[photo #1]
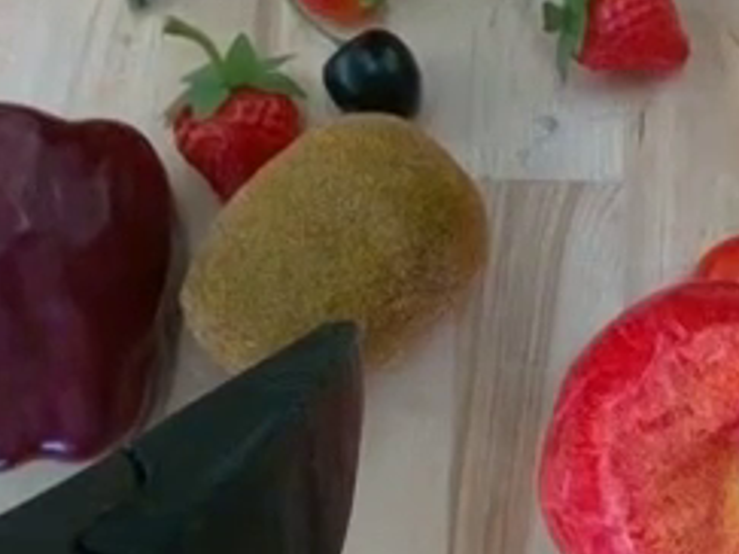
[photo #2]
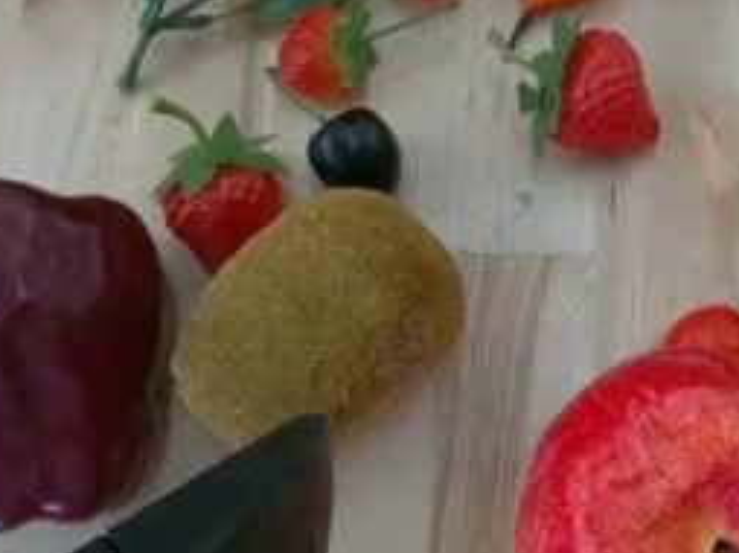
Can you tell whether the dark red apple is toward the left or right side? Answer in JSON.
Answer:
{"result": "left"}
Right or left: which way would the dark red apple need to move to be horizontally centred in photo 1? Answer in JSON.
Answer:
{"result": "right"}
